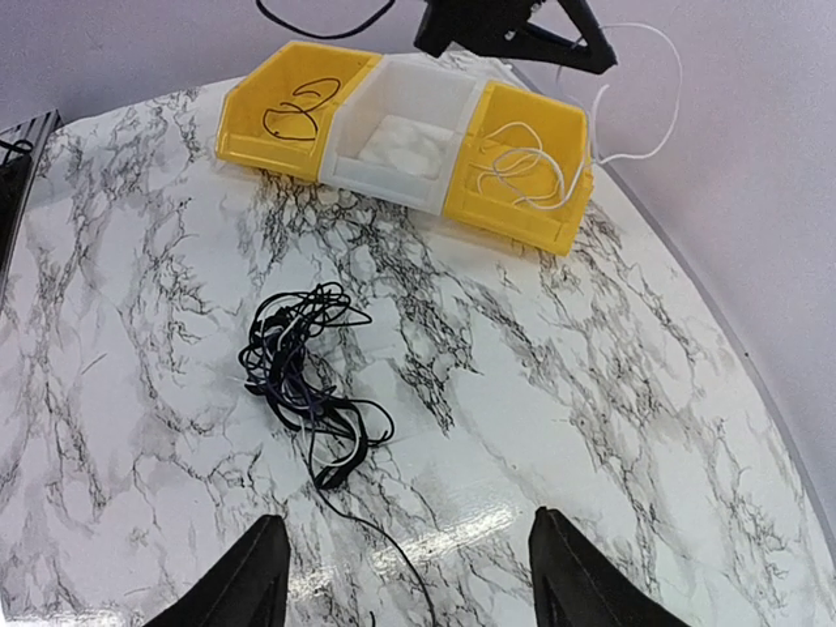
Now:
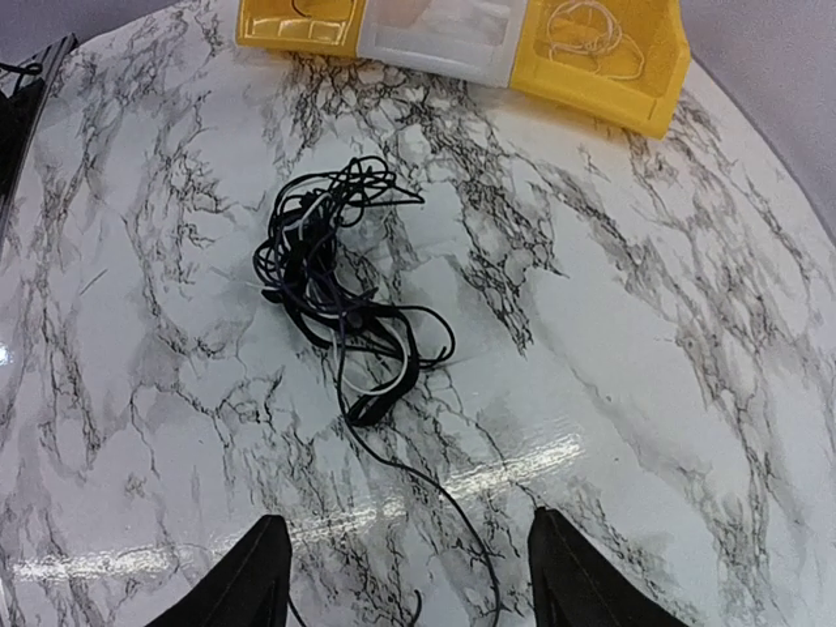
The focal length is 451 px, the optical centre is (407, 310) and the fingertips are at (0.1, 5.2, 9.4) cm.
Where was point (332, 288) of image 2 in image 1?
[302, 385]
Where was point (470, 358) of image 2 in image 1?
[406, 438]
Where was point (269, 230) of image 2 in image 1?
[250, 336]
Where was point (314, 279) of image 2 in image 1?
[287, 379]
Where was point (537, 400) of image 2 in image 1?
[458, 469]
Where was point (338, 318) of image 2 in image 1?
[308, 409]
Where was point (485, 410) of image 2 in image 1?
[418, 477]
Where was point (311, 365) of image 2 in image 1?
[284, 443]
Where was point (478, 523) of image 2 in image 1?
[415, 561]
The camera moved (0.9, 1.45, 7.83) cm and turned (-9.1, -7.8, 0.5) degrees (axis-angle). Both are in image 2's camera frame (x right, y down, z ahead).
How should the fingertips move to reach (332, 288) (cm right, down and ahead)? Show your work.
In image 1: (302, 385)
Lens distortion: too large to triangulate
Depth ≈ 23.5 cm
Right of the camera = (x - centre x) × depth / focal length = (332 - 407) × 23.5 / 451 = -3.9 cm
Down from the camera = (y - centre y) × depth / focal length = (288 - 310) × 23.5 / 451 = -1.1 cm
Offset = (right, down, depth) - fingertips = (-3.9, -1.1, 23.5) - (0.1, 5.2, 9.4) = (-4.0, -6.3, 14.1) cm
If I closed now, would that point be between the fingertips? no
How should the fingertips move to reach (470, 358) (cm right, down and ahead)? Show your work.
In image 1: (406, 438)
Lens distortion: small
Without the rotation = (406, 438) rotated by (9.1, 7.8, -0.5) degrees = (468, 364)
Disparity in y = 364 - 358 = 6 px, too small to triangulate
Depth ≈ 24.1 cm
Right of the camera = (x - centre x) × depth / focal length = (470 - 407) × 24.1 / 451 = 3.4 cm
Down from the camera = (y - centre y) × depth / focal length = (358 - 310) × 24.1 / 451 = 2.6 cm
Offset = (right, down, depth) - fingertips = (3.4, 2.6, 24.1) - (0.1, 5.2, 9.4) = (3.3, -2.6, 14.7) cm
If I closed now, would that point be between the fingertips? no
